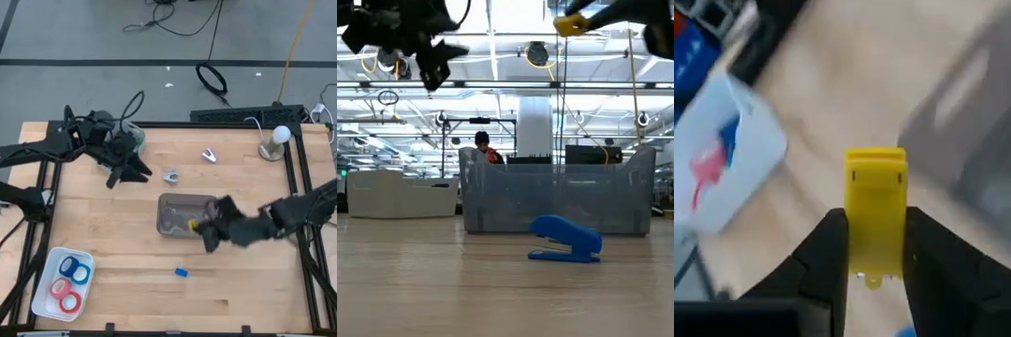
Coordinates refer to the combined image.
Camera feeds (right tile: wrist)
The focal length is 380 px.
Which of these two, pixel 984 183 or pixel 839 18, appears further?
pixel 839 18

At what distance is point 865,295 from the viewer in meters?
0.340

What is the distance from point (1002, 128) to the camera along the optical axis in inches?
12.02

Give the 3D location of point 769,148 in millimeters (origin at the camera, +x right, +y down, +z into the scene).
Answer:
(-91, -25, 460)

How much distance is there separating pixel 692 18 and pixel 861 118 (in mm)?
2000

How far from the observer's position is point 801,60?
0.526m

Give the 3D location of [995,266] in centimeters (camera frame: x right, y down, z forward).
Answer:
(2.8, 1.8, 7.0)

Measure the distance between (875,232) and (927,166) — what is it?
0.615 ft

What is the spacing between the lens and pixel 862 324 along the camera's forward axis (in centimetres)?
33.2

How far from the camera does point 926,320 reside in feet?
0.267

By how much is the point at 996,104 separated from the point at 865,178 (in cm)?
23.6

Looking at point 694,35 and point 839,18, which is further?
point 694,35

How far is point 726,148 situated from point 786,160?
9.3cm

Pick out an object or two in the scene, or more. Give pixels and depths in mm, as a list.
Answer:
- yellow stapler [876,217]: 99 mm

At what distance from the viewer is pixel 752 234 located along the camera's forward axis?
47.3cm

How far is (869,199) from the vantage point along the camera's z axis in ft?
0.321

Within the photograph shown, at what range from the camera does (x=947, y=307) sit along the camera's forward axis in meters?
0.070

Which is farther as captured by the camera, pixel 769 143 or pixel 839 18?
pixel 839 18
